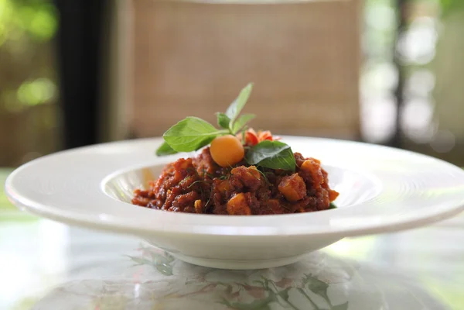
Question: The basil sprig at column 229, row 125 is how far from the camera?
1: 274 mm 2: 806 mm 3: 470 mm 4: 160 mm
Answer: 3

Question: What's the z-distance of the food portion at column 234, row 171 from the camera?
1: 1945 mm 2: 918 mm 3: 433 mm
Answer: 3

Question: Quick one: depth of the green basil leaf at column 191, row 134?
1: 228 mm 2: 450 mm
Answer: 2

